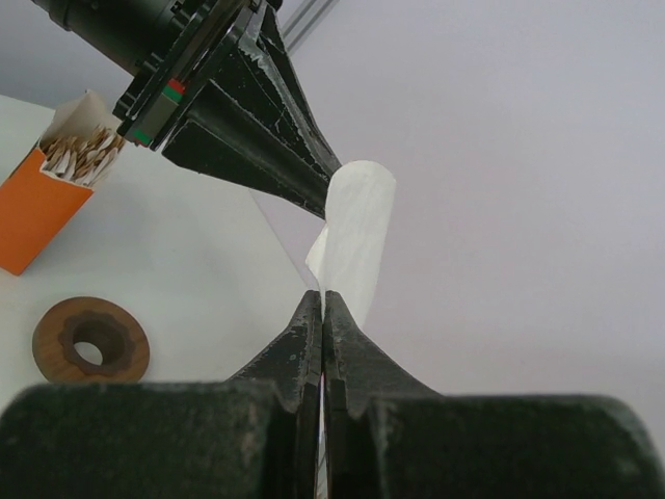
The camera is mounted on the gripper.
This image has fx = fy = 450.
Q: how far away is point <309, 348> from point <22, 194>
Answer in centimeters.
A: Close to 36.7 centimeters.
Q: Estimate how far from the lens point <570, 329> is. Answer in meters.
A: It's 0.584 meters away.
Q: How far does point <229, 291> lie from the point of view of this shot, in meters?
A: That's 0.620 meters.
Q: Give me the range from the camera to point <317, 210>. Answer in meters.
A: Roughly 0.201 meters.
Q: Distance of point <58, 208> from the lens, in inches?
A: Its depth is about 14.5 inches.
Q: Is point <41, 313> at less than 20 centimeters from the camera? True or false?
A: False
